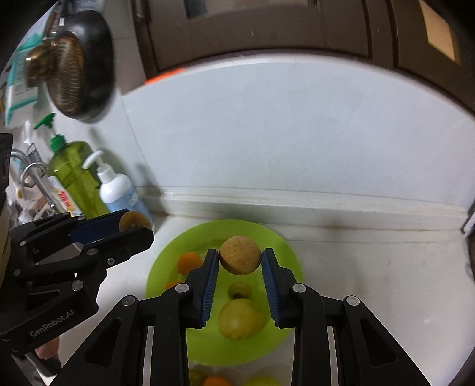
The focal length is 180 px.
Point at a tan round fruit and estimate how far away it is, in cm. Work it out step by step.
Location: (240, 259)
Edge pixels: (238, 235), (243, 275)
Size in pixels = √((243 − 238)² + (275 − 235)²) = 40 px
Actual size ≈ 2.7 cm
Depth = focal length × actual size ÷ size in pixels = 180 × 2.7 ÷ 40 = 12.2 cm
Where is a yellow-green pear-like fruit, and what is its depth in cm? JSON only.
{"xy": [240, 318], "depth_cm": 16.0}
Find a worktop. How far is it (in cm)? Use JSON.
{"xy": [371, 267], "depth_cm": 21.5}
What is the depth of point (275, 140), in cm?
22.1
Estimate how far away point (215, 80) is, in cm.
17.8
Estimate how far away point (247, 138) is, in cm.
22.7
